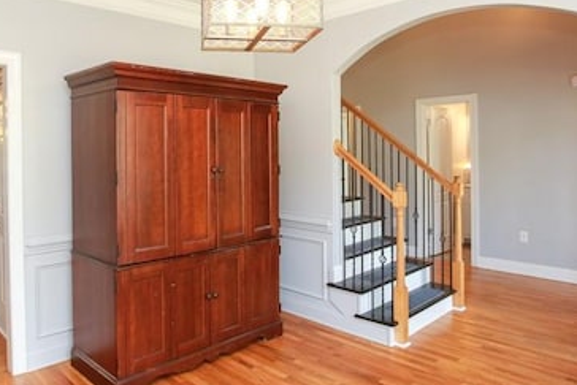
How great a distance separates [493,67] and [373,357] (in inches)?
155

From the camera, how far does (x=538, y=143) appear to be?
570cm

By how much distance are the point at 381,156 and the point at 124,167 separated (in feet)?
14.0

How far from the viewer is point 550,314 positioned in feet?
15.2

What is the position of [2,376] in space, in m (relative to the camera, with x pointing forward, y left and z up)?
(3.16, 1.96, -1.25)

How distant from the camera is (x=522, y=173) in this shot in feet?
19.2

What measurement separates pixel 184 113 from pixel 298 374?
1923mm

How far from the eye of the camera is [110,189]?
9.57ft

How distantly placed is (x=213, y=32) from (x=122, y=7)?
2.09 metres

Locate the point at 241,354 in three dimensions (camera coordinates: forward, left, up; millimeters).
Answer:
(3603, 364, -1178)

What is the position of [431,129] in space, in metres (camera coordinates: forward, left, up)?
(6.71, -1.91, 0.88)

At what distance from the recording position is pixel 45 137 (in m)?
3.20

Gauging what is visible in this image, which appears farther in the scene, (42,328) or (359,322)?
(359,322)

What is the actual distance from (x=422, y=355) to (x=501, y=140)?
10.7 ft

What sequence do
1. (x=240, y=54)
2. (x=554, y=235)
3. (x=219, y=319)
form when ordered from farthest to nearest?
(x=554, y=235)
(x=240, y=54)
(x=219, y=319)

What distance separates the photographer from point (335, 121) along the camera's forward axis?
13.6ft

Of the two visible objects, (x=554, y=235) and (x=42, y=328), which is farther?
(x=554, y=235)

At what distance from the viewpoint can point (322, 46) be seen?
411 centimetres

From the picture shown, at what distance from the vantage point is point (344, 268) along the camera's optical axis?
432 cm

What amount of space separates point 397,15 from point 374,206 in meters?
3.39

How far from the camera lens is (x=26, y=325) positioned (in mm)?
3196

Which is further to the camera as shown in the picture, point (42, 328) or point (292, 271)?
point (292, 271)

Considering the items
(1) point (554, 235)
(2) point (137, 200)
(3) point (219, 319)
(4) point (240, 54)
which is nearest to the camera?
(2) point (137, 200)
